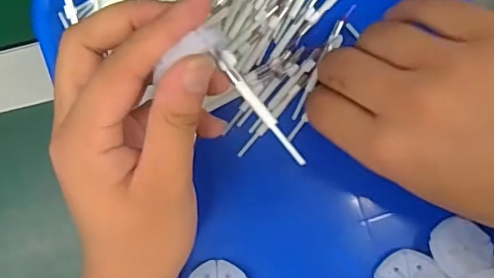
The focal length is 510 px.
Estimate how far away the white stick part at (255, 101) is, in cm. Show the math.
Endpoints: (218, 50), (297, 164)
Physical size: about 6.1 cm
Size in pixels = sqrt((297 - 218)^2 + (164 - 50)^2) = 139 px
Distance = focal length * physical size / size in pixels = 510 * 6.1 / 139 = 22.4 cm
